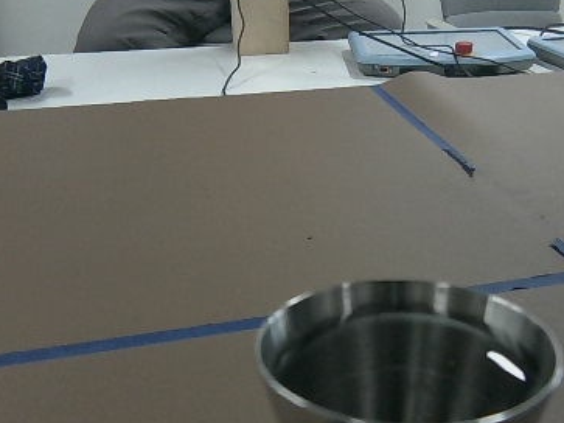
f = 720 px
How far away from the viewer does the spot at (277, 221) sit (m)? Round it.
The spot at (277, 221) sits about 0.47 m away.
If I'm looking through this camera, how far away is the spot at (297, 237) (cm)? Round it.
45 cm.
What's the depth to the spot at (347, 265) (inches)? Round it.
The depth is 16 in.
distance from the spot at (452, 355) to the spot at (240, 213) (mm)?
roughly 298 mm
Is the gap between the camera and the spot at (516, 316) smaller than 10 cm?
no
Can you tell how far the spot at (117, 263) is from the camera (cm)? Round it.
Looks like 43 cm.
